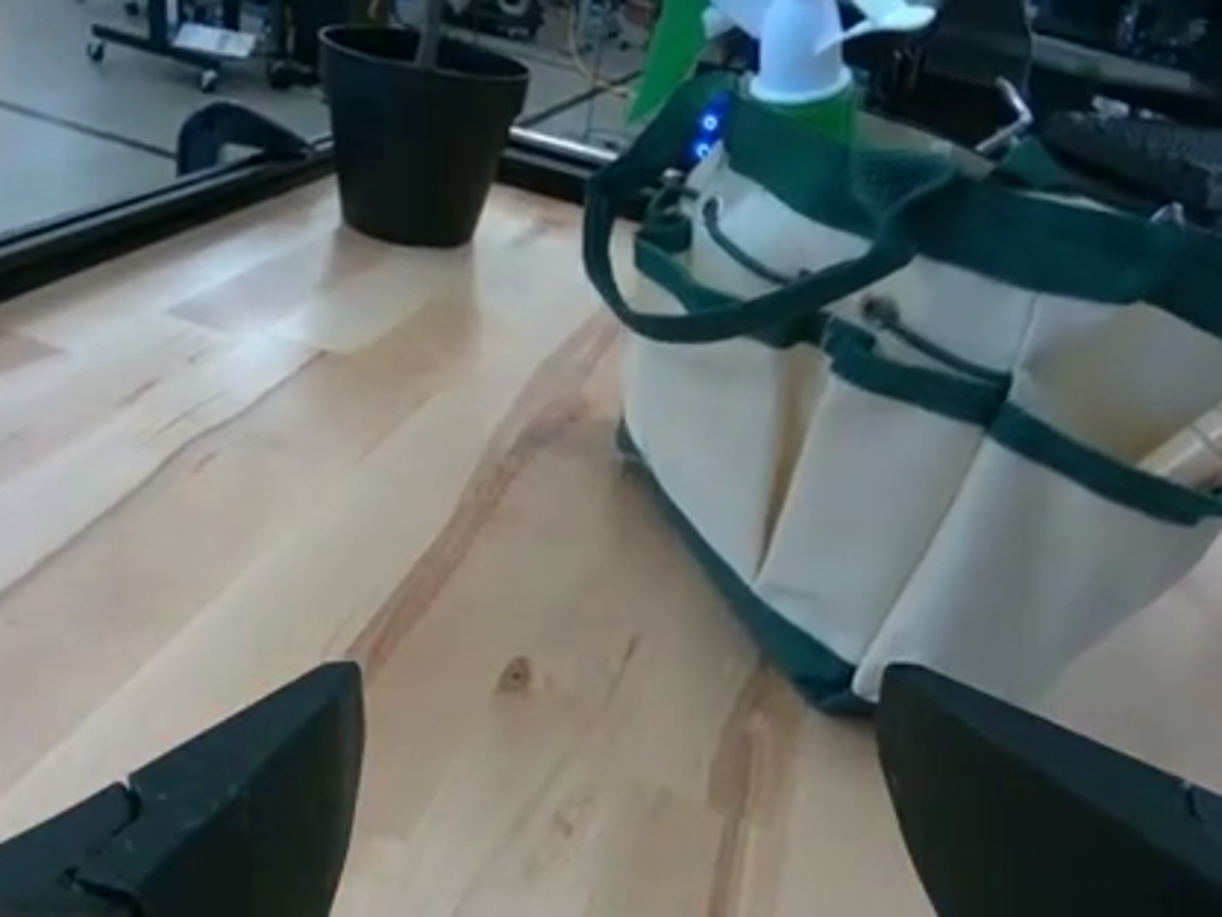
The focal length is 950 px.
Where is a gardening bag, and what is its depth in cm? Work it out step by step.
Pixel: (932, 336)
Edge pixels: (766, 654), (1010, 158)
Size in the image = sqrt((1010 - 766)^2 + (654 - 158)^2) = 553 px
Actual size ≈ 15.6 cm
Depth = focal length * actual size / size in the image = 950 * 15.6 / 553 = 26.8 cm
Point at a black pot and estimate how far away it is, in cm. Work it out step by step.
Pixel: (418, 119)
Edge pixels: (425, 69), (425, 245)
Size in the image = 245 - 69 = 176 px
Actual size ≈ 9.6 cm
Depth = focal length * actual size / size in the image = 950 * 9.6 / 176 = 51.8 cm
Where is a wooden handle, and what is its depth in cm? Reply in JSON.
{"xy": [1208, 459], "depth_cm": 22.9}
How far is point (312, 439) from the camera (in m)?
0.37
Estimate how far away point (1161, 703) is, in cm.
33.9
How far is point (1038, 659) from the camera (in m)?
0.26
